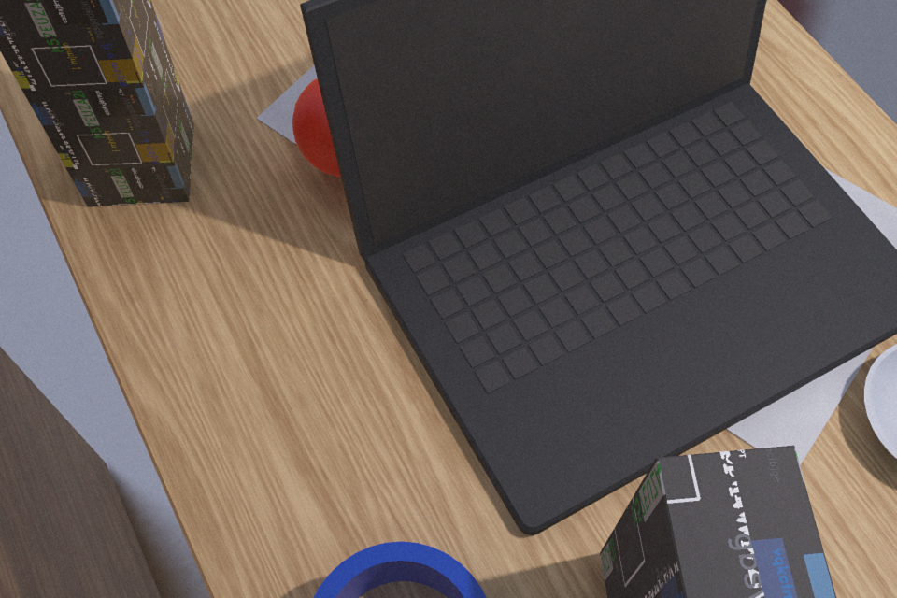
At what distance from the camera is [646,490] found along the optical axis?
0.437 m

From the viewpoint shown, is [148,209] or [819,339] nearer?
[819,339]

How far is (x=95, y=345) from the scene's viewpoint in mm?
1507

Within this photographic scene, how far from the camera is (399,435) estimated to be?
1.936 feet

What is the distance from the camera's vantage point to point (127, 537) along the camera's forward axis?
129.5 cm

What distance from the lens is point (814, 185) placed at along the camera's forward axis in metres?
0.665

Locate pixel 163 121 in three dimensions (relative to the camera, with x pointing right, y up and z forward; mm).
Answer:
(-176, 109, 608)

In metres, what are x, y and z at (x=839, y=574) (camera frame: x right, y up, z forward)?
(0.220, -0.155, 0.554)

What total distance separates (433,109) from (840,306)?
11.22 inches

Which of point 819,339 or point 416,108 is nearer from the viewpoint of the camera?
point 416,108

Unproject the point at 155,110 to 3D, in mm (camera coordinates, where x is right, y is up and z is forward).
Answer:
(-175, 113, 589)

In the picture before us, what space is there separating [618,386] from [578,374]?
0.080ft

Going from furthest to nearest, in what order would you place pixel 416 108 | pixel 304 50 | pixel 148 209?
pixel 304 50 → pixel 148 209 → pixel 416 108

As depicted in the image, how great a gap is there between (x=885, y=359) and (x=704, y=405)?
11.3cm

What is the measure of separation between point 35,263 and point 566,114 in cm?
119.6

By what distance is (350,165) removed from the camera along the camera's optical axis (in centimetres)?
57.3

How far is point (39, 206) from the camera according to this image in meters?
1.626

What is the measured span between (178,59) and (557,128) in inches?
11.50

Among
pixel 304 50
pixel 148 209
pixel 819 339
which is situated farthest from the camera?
pixel 304 50

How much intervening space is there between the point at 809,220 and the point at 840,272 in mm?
41

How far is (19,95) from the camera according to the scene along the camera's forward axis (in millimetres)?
710

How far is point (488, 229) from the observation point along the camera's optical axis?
25.38 inches

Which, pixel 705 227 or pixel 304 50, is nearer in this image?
pixel 705 227
